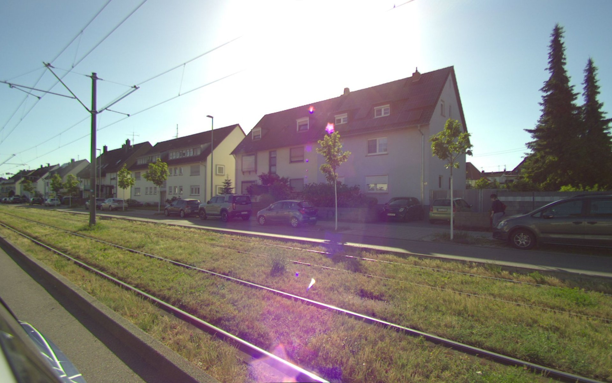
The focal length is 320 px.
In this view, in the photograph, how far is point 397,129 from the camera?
23.5 m

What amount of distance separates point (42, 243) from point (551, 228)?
16051 mm

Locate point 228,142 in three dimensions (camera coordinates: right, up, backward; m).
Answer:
(-9.96, 6.35, -43.42)

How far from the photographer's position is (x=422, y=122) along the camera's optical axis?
2176 centimetres

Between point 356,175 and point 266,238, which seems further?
point 356,175

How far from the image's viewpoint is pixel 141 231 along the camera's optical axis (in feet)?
46.4

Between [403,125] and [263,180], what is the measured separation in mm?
12649

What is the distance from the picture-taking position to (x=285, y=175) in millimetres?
31178

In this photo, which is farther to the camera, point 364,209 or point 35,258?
point 364,209

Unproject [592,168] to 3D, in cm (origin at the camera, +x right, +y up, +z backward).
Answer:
(1902, 142, -2081)

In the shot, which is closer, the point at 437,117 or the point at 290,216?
the point at 290,216

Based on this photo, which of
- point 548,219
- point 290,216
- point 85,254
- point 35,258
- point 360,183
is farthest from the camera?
point 360,183

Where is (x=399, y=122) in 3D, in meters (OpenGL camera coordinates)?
(7.13, 4.82, -23.11)

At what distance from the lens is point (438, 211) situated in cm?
1768

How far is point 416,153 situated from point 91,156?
19.6 m

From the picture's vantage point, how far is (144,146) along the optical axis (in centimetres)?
6435

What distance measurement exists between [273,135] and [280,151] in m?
3.03

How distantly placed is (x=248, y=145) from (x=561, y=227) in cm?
3004

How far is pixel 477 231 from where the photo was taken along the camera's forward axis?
45.8ft

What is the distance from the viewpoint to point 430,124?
72.8 feet

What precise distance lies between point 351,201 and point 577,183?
49.4 feet

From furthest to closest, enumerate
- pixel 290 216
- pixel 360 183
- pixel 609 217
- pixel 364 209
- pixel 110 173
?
pixel 110 173, pixel 360 183, pixel 364 209, pixel 290 216, pixel 609 217

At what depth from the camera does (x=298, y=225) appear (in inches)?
671
